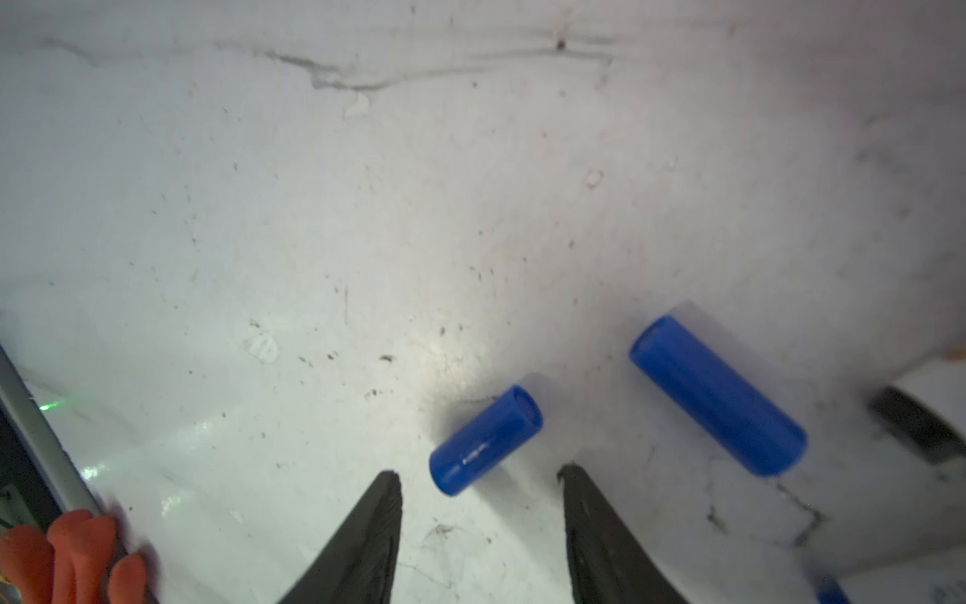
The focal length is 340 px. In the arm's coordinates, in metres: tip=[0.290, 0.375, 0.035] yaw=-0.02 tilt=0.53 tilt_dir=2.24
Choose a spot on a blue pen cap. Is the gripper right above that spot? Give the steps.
Blue pen cap: at (507, 422)
Where the gripper would land: (475, 484)
Gap right in the image ~ 0.010 m
Gap up in the image ~ 0.018 m
Image right, in the arm's axes = (cos(yaw), sin(yaw)) = (cos(-0.02), sin(-0.02)) = (1.000, -0.020)
Image up, in the arm's axes = (-sin(yaw), cos(yaw)) = (0.020, 1.000)
Move = gap right * image right + gap up * image up = 0.010 * (1.000, -0.020) + 0.018 * (0.020, 1.000) = (0.010, 0.018) m
New position = tip + move = (0.290, 0.375) + (0.010, 0.018) = (0.300, 0.393) m
Distance to move = sqrt(0.010**2 + 0.018**2) = 0.021 m
Lined up (within 0.02 m)? 0.021 >= 0.02, so no
